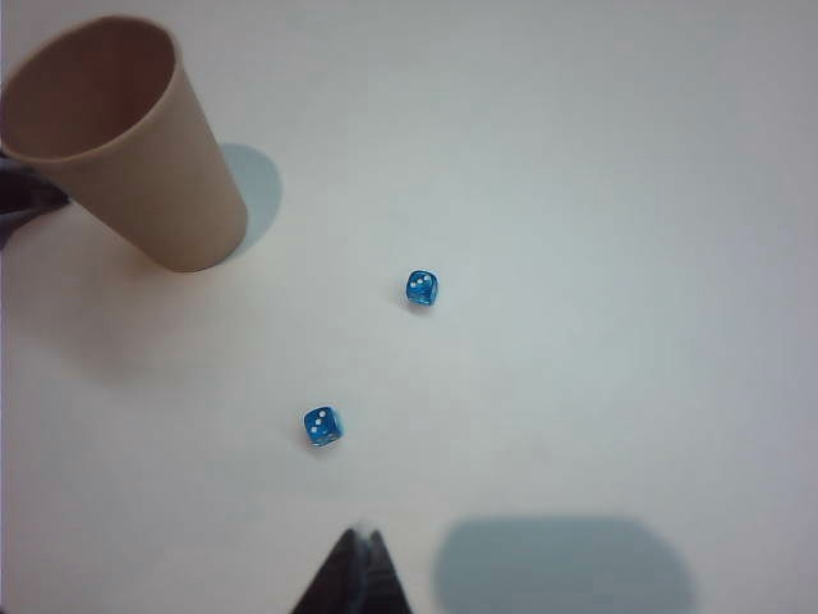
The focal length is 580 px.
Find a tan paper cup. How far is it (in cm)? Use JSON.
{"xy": [100, 109], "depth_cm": 25.8}
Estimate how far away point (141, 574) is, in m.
0.226
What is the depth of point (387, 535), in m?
0.221
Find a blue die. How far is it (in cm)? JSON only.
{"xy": [322, 422], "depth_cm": 23.2}
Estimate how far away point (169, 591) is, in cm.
22.2
